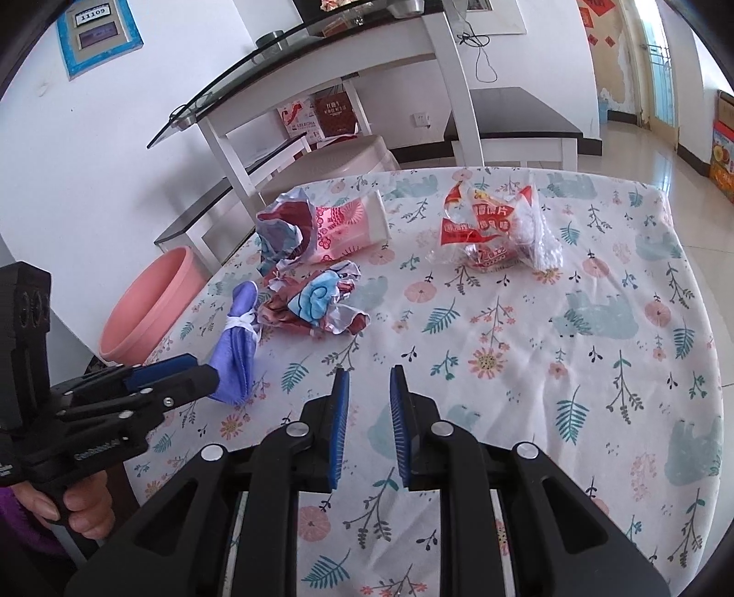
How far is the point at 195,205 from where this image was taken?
1006 millimetres

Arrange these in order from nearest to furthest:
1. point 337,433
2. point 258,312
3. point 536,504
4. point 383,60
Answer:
1. point 536,504
2. point 337,433
3. point 258,312
4. point 383,60

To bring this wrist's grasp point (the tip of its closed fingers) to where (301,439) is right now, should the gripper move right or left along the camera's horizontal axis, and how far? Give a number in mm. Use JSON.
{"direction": "left", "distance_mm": 20}

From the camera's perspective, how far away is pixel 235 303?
20.5 cm

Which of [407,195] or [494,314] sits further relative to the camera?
[407,195]

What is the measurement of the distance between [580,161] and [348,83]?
1.394 metres

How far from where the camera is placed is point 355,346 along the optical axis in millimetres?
187

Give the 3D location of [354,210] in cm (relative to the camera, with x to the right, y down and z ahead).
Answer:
(-1.2, -8.4, 24.6)

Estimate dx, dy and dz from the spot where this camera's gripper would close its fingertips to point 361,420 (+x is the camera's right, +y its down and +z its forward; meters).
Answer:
(-0.005, 0.029, 0.019)

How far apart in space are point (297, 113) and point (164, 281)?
149.6 cm

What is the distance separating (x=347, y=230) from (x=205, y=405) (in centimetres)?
19.3

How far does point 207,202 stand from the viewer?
910 mm

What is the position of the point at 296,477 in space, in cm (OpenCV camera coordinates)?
(-1.9, 4.7, 6.4)

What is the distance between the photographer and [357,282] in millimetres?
230

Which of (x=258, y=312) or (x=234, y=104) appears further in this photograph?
(x=234, y=104)

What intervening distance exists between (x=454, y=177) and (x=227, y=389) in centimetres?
29.9

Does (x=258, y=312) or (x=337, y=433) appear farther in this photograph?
(x=258, y=312)

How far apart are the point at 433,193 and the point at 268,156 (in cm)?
110.2

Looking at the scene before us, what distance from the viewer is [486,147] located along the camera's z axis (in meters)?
0.490

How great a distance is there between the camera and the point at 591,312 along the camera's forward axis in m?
0.138

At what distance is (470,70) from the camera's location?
100.4 centimetres

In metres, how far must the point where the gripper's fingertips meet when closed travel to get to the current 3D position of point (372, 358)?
0.046

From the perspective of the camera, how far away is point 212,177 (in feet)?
3.780

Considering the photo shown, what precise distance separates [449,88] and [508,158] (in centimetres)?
20.8

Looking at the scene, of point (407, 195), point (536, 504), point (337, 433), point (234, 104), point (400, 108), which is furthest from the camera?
point (400, 108)

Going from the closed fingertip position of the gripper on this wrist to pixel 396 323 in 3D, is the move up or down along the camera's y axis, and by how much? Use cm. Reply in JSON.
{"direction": "up", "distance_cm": 2.3}

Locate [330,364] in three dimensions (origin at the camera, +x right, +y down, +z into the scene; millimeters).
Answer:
(-25, 40, 182)
